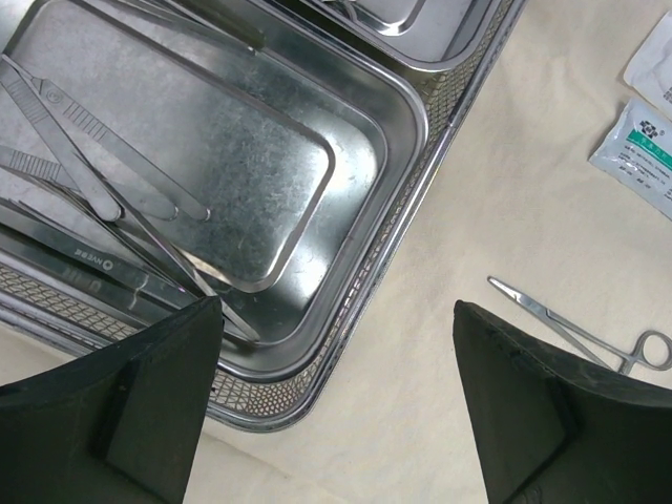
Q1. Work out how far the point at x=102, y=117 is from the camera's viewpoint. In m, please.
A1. Roughly 0.240 metres

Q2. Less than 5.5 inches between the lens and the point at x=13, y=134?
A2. No

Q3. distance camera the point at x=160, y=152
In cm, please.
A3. Roughly 24.4 centimetres

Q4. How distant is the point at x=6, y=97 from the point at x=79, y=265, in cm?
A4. Roughly 9.3 centimetres

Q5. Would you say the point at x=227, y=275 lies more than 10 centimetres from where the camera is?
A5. Yes

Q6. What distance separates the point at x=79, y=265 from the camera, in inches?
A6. Roughly 9.4 inches

